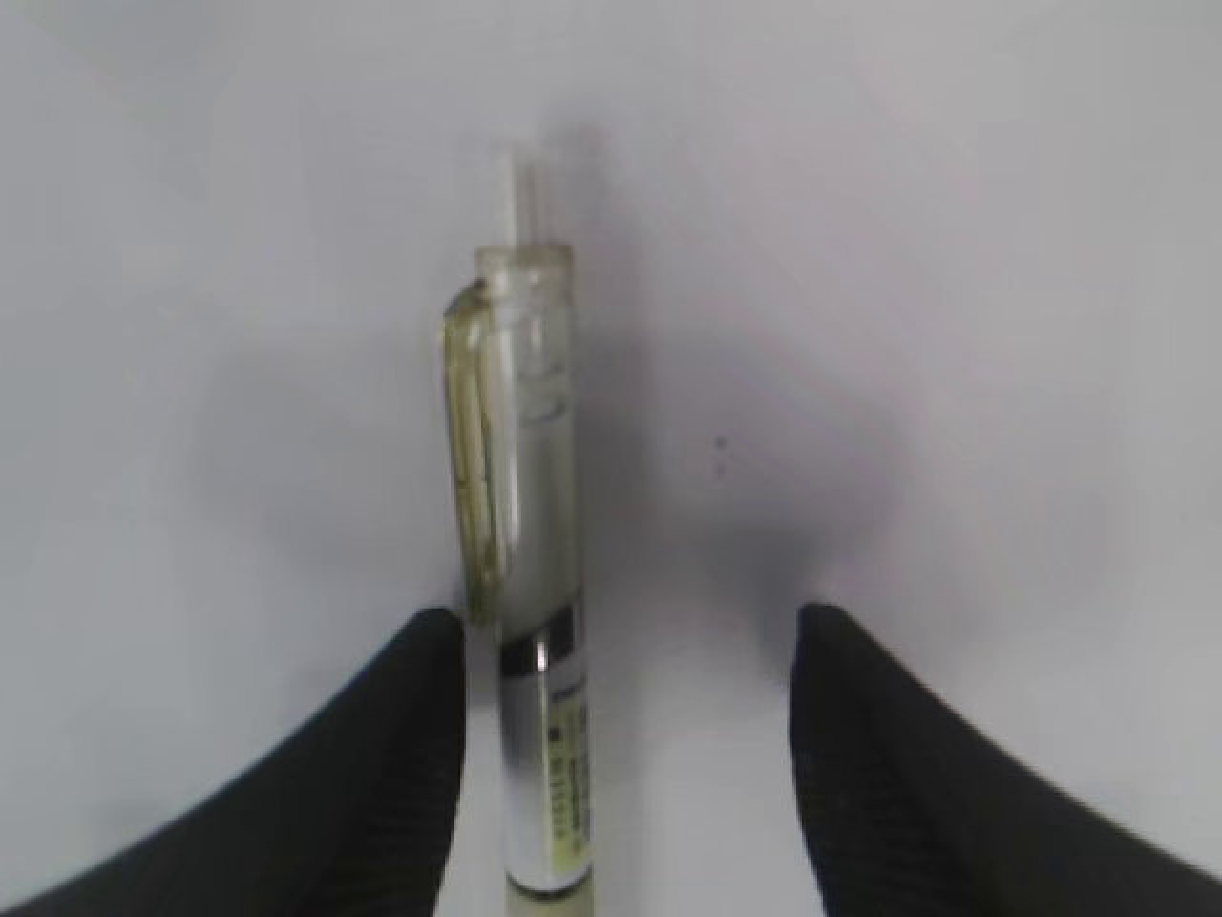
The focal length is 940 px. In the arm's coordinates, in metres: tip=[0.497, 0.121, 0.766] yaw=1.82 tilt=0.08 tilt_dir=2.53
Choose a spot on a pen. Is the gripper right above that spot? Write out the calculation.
Pen: pixel (520, 575)
Where the gripper would land: (627, 654)
Offset right in the picture: about -0.014 m
Offset up in the picture: about 0.016 m
Picture right, in the arm's axes = (cos(yaw), sin(yaw)) = (cos(1.82), sin(1.82)) = (-0.247, 0.969)
Picture up, in the arm's axes = (-sin(yaw), cos(yaw)) = (-0.969, -0.247)
Move = offset right * picture right + offset up * picture up = -0.014 * (-0.247, 0.969) + 0.016 * (-0.969, -0.247) = (-0.012, -0.018) m
Target = tip + move = (0.497, 0.121) + (-0.012, -0.018) = (0.485, 0.103) m
Length of the move = sqrt((-0.012)^2 + (-0.018)^2) = 0.022 m
Lined up (within 0.02 m)? 0.022 >= 0.02, so no
